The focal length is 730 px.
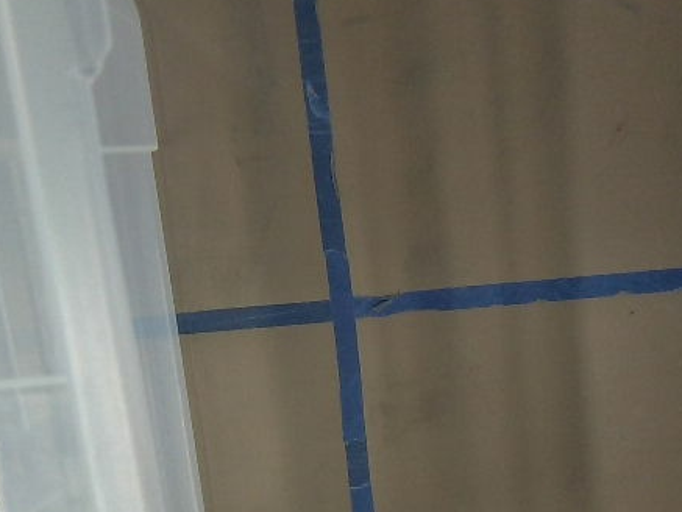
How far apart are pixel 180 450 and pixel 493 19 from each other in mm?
236

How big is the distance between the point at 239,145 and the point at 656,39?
0.584 ft

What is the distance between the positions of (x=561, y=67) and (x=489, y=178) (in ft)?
0.175

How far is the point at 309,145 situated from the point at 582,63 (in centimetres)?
11.8

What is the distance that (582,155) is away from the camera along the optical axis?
302 mm

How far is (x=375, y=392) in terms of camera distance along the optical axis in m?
0.326

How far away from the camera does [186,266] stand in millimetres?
328

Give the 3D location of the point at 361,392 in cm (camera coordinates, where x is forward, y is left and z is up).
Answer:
(32.7, -0.9, -6.2)

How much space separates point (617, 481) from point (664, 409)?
0.130ft

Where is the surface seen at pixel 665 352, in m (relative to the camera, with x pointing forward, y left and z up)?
(0.309, -0.143, -0.042)

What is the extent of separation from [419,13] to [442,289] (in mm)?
115

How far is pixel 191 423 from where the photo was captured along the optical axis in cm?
33.8

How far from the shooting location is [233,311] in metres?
0.329

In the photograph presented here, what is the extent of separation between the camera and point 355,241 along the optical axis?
12.52 inches

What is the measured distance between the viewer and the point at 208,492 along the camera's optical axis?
1.122 feet

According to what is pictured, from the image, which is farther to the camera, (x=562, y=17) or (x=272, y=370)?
(x=272, y=370)

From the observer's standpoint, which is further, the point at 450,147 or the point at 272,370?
the point at 272,370

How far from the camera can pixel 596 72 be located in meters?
0.297

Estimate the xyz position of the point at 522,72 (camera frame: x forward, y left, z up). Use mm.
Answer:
(301, -75, 76)

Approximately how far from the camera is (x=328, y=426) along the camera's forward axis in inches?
13.03

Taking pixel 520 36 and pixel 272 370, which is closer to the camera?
pixel 520 36
